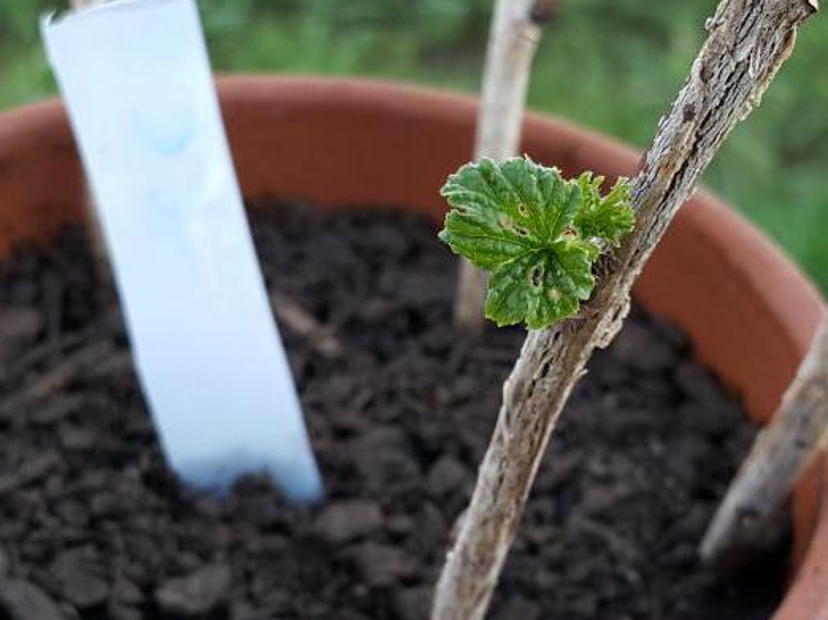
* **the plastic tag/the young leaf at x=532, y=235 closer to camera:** The young leaf
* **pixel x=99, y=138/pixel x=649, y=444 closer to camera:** Pixel x=99, y=138
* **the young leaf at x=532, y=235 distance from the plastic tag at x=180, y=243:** 4.8 in
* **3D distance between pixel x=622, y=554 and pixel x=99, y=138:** 4.8 in
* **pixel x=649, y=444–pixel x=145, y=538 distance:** 4.0 in
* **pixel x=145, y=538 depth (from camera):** 14.7 in
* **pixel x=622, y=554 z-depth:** 15.1 in
